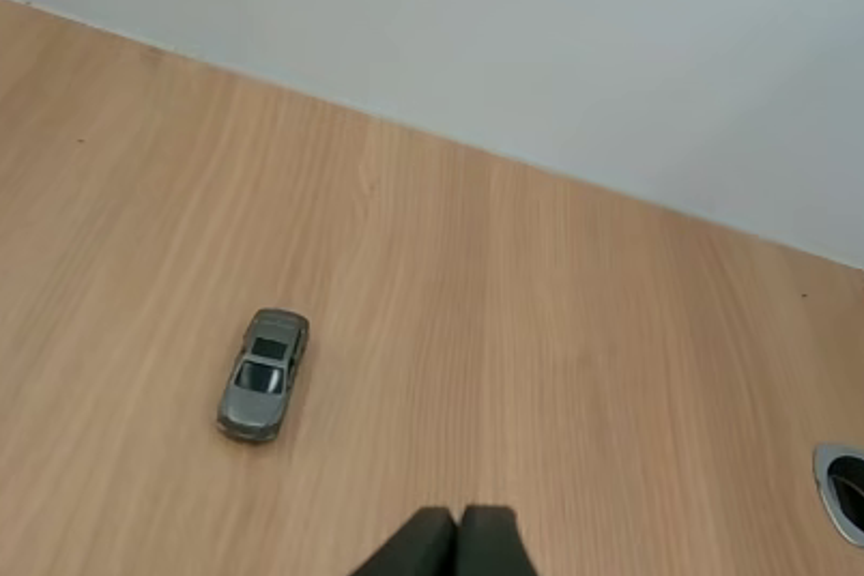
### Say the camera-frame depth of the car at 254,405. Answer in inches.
13.7 inches

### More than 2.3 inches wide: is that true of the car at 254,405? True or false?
False

